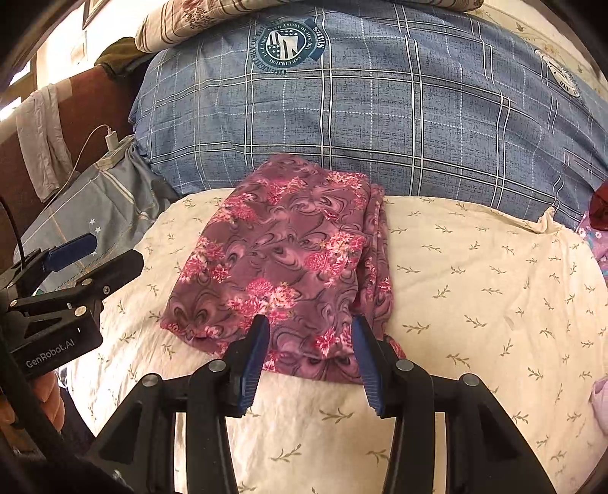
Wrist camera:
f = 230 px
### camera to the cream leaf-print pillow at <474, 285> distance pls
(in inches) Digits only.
8.6

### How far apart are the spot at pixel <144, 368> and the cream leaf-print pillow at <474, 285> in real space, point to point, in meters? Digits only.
0.375

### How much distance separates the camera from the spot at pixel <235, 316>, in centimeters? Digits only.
20.4

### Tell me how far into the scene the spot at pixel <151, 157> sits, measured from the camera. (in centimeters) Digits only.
45.3

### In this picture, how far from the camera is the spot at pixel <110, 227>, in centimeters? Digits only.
37.7

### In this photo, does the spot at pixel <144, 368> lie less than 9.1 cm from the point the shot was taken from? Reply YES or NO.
NO

